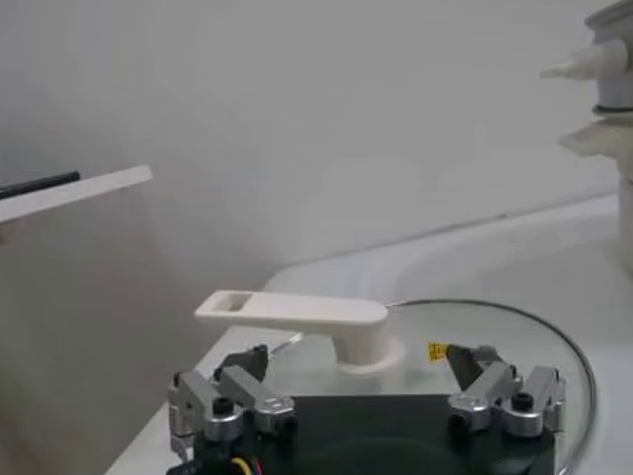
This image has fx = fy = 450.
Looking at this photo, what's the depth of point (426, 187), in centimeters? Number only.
67.9
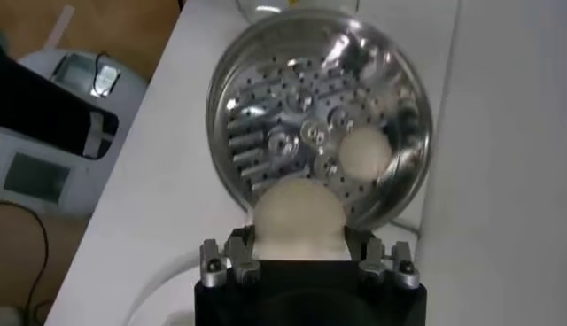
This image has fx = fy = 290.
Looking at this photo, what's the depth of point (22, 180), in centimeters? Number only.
91.9
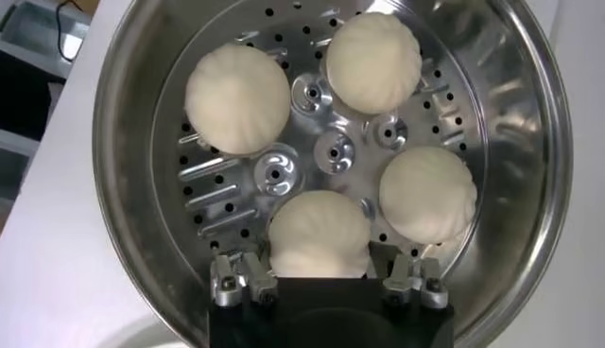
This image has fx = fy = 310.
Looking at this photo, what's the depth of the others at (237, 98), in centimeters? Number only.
20.2
